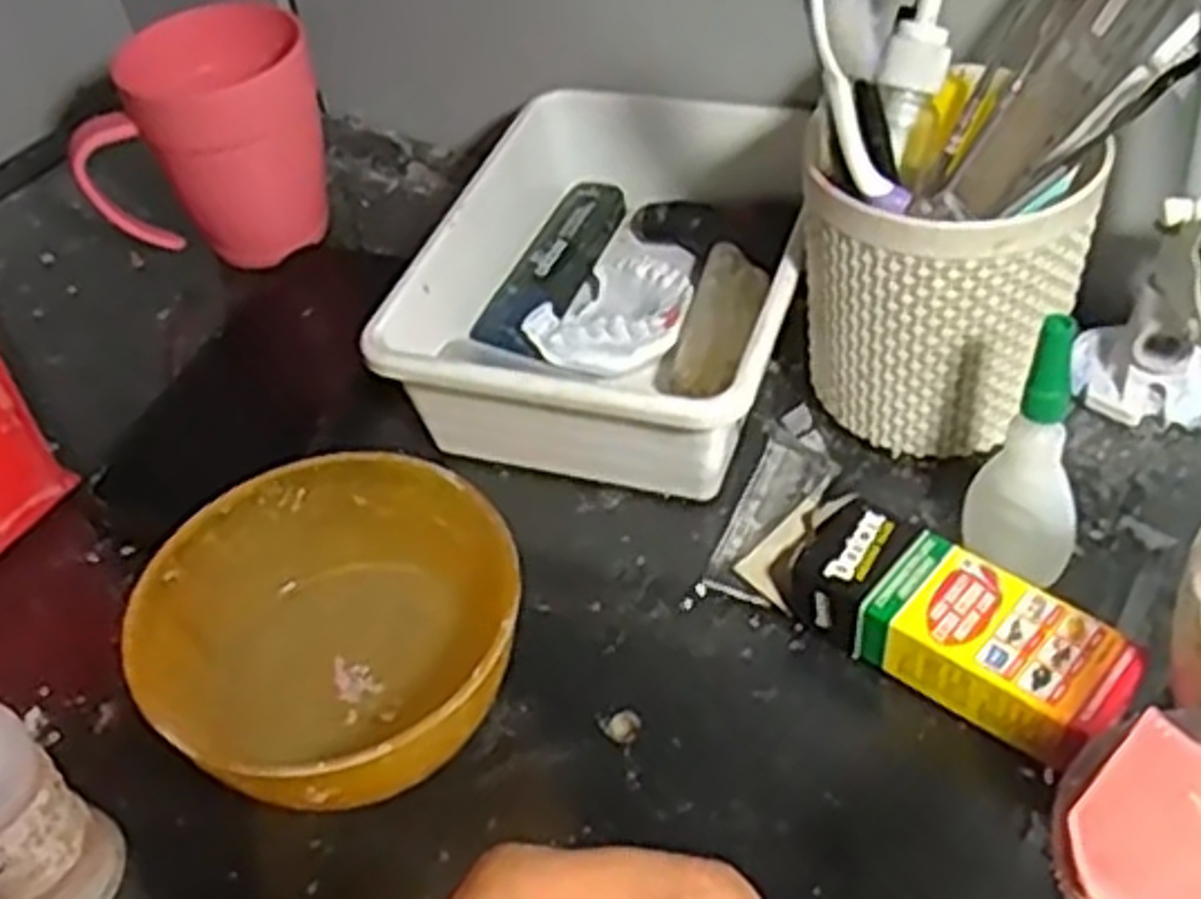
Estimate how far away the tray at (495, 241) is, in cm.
50.9
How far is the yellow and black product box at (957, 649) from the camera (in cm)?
39.9
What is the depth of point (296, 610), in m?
0.348
